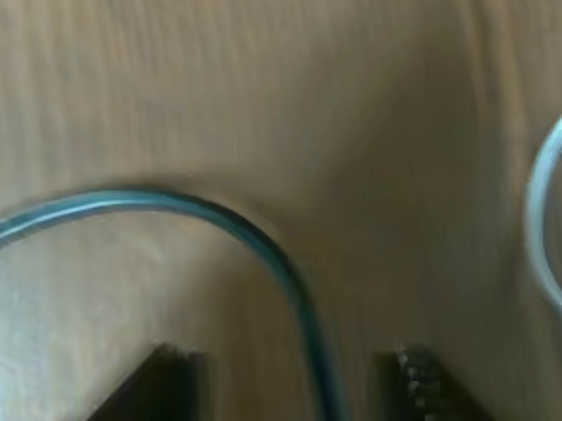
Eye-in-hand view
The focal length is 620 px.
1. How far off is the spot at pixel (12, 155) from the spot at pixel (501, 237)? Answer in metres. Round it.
0.13
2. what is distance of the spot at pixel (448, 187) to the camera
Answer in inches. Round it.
7
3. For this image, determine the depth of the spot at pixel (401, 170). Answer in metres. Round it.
0.17
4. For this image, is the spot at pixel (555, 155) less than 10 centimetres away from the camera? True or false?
False.
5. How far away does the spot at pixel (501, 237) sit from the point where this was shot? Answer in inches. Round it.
7
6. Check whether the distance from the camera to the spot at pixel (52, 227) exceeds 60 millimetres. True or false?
True.
